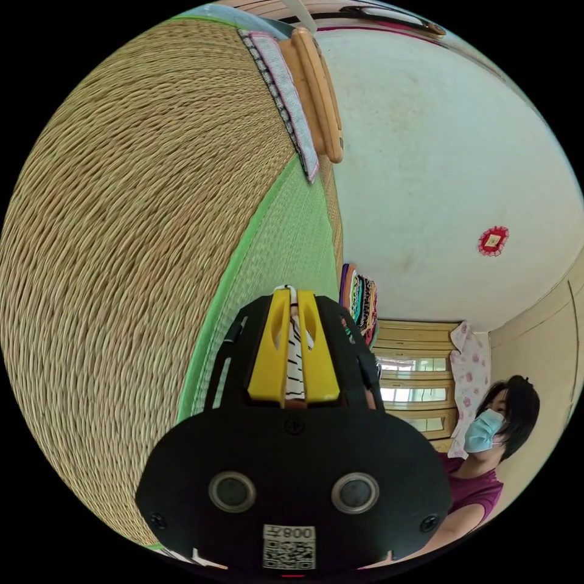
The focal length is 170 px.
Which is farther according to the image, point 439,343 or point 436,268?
point 439,343

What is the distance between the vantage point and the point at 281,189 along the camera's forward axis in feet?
1.018

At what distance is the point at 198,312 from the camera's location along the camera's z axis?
0.157 meters

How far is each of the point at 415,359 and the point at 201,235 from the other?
3400 mm

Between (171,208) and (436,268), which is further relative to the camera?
(436,268)

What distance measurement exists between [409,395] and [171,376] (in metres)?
3.393

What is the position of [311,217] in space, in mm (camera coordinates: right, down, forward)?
(62, -272, 544)

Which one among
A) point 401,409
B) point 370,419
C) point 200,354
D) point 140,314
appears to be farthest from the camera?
point 401,409

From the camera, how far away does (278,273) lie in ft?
1.092

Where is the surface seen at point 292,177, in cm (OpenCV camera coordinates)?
(-0.3, -29.4, 36.2)

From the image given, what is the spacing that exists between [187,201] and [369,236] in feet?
5.129

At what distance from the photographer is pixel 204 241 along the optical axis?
16.0cm

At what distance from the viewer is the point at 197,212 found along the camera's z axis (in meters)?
0.145

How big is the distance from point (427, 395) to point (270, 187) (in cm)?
354.0

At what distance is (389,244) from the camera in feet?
4.612

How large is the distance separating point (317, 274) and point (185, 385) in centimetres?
59.8

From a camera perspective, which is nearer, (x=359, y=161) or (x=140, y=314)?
(x=140, y=314)

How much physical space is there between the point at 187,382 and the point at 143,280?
0.343 feet

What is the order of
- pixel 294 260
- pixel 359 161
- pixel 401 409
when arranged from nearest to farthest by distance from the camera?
pixel 294 260 → pixel 359 161 → pixel 401 409

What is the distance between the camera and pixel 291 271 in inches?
15.76

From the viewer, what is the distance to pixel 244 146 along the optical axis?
0.191m

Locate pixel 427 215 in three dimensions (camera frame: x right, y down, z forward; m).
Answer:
(1.045, -0.635, 0.994)

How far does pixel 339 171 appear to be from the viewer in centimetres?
93.6
